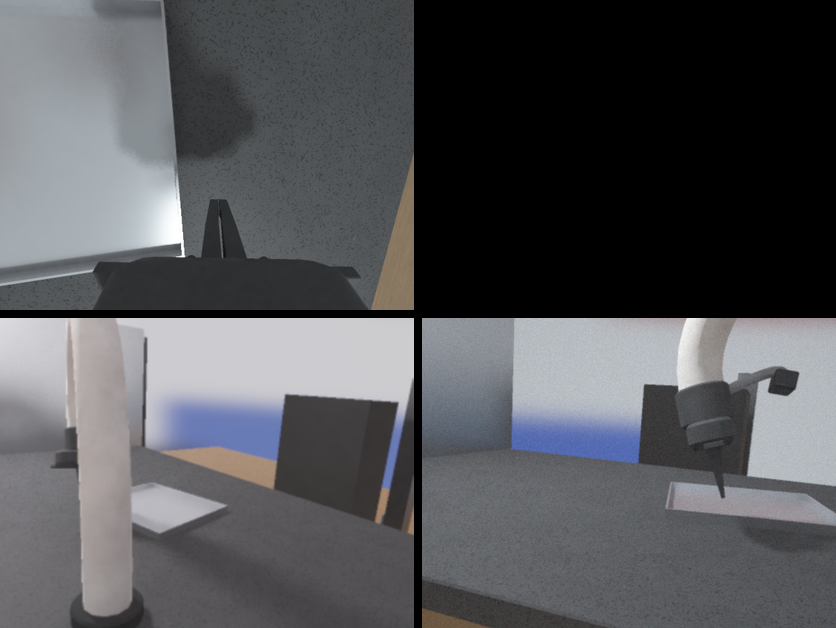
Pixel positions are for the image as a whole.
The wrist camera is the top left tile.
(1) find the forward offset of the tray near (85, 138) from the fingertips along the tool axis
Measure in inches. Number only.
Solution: 1.5
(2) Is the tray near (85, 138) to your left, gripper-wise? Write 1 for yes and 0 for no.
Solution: 1
